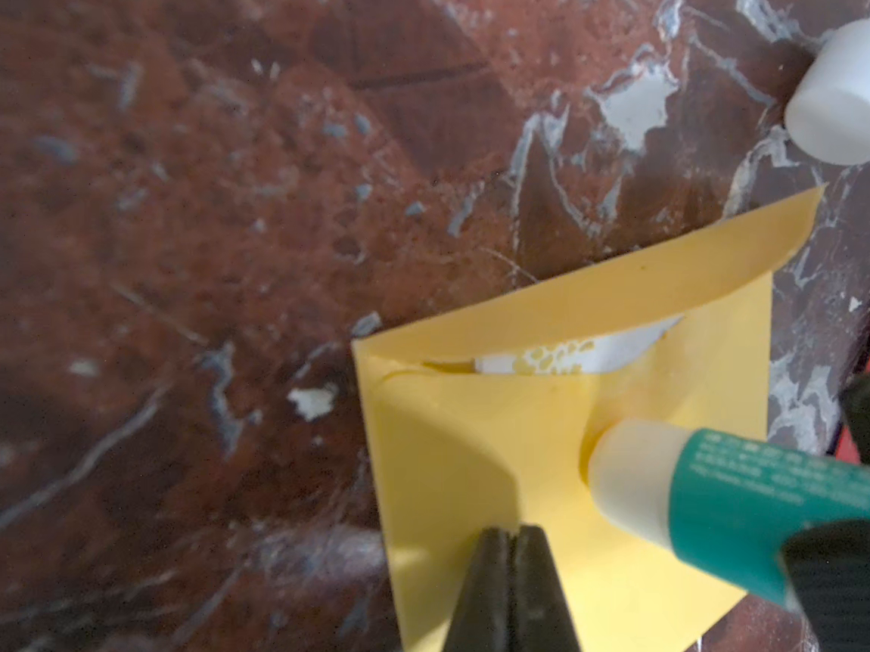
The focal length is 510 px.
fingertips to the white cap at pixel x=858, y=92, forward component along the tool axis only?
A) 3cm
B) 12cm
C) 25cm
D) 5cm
D)
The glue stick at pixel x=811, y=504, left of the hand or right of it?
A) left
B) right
B)
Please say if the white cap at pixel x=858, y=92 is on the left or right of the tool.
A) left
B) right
B)
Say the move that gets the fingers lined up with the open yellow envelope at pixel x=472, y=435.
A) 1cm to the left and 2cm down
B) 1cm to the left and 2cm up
B)
